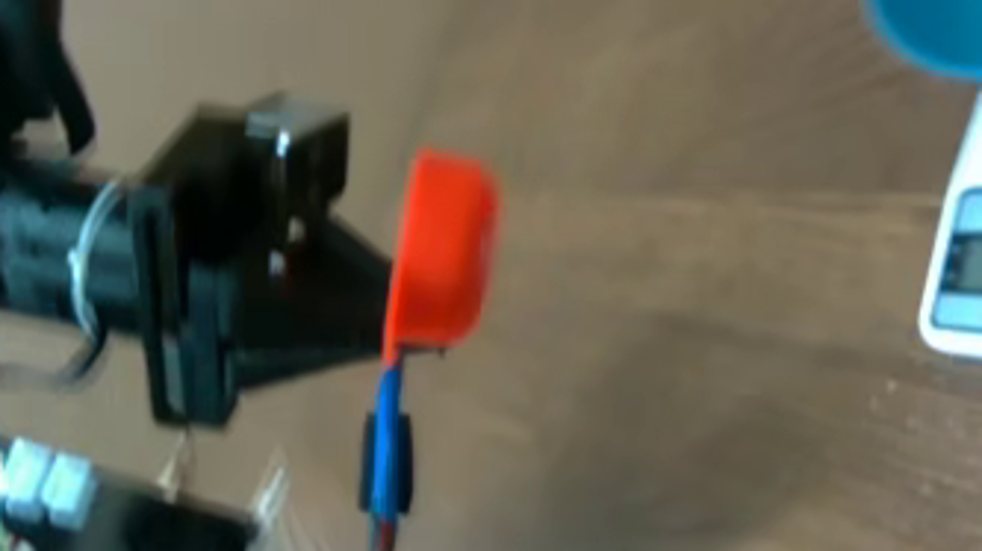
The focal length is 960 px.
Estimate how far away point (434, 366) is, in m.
0.781
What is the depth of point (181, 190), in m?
0.302
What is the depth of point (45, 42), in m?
0.323
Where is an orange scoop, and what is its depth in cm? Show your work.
Pixel: (443, 251)
Endpoints: (428, 344), (461, 159)
Size in pixels = √((461 - 428)² + (344 - 159)²) = 188 px
True size ≈ 6.1 cm
Distance = focal length · true size / size in pixels = 960 · 6.1 / 188 = 31.1 cm
